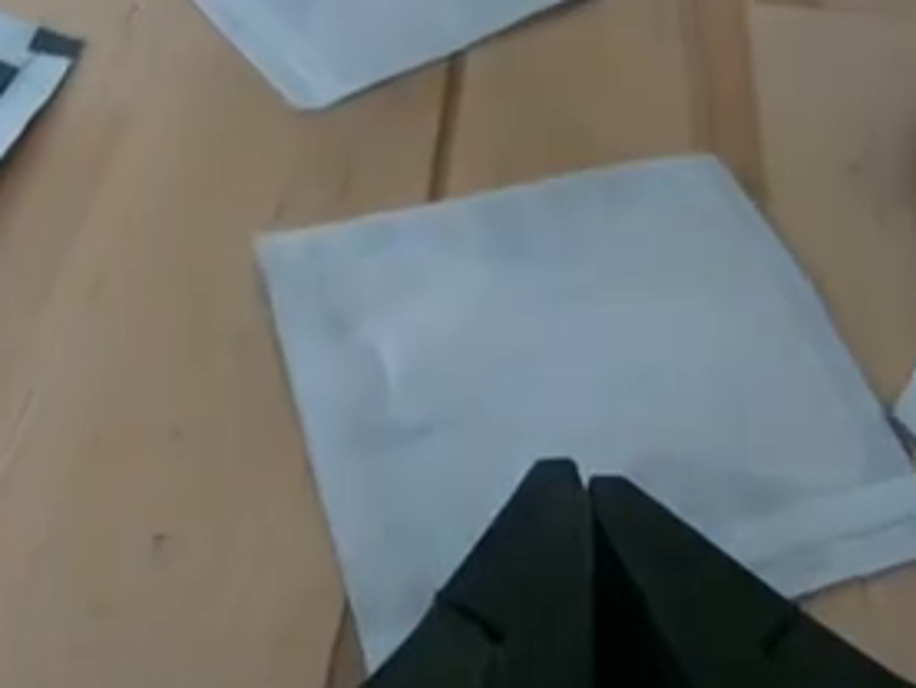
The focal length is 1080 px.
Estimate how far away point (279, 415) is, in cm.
11.8
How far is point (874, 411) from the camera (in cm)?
12.5
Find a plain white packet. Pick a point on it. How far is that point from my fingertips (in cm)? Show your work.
Where the fingertips would meet: pixel (598, 521), depth ≈ 11.0 cm
Plain white packet: pixel (573, 319), depth ≈ 13.0 cm
Forward = object depth − fingertip depth = 13.0 − 11.0 = 2.0 cm
Right of the fingertips ≈ -0.1 cm
Down from the fingertips ≈ -2.1 cm
Distance = √(forward² + right² + down²) = √(2.0² + (-0.1)² + (-2.1)²) = 2.9 cm
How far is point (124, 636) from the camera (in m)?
0.102
